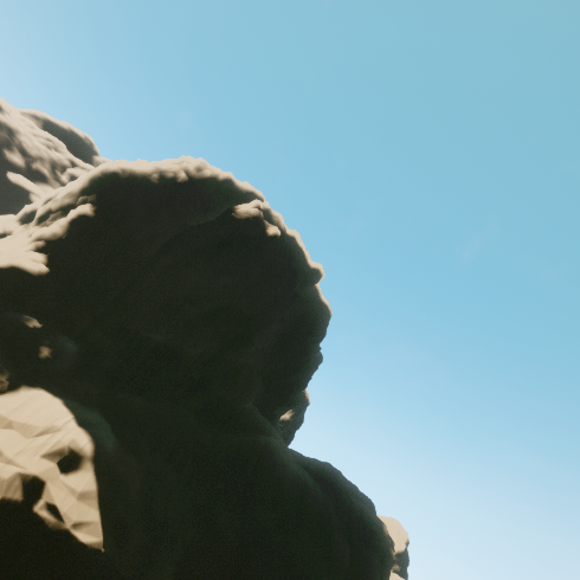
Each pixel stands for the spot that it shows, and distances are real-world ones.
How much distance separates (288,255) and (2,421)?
26.8 metres

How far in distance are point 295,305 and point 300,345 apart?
502 cm

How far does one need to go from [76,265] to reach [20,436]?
13.8 meters

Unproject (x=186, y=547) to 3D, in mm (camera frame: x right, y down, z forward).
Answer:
(-7276, 17921, 24983)

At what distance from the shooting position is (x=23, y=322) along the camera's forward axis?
2270cm

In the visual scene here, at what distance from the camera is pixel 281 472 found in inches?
1298

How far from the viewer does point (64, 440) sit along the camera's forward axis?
19315 millimetres

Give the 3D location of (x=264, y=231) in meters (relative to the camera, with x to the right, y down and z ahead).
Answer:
(-2.42, -5.12, 33.76)

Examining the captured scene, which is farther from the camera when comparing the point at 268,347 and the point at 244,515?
the point at 268,347

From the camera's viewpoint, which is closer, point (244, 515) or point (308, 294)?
point (244, 515)

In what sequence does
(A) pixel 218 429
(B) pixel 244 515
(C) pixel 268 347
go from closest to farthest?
(B) pixel 244 515 < (A) pixel 218 429 < (C) pixel 268 347

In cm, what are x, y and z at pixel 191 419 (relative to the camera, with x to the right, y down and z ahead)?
(-857, 1112, 3133)

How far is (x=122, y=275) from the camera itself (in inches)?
1190

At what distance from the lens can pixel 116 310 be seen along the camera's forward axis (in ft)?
102

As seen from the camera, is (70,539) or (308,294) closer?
(70,539)

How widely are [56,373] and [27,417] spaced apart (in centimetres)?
591

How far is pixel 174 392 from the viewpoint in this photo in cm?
3210

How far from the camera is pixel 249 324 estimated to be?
3533 cm

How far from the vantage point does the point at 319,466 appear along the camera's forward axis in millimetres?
40539

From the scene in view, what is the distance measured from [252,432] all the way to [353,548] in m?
13.0

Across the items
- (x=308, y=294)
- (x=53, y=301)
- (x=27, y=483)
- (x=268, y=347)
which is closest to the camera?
(x=27, y=483)

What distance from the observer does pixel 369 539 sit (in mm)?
33304

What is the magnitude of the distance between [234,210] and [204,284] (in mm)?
6903
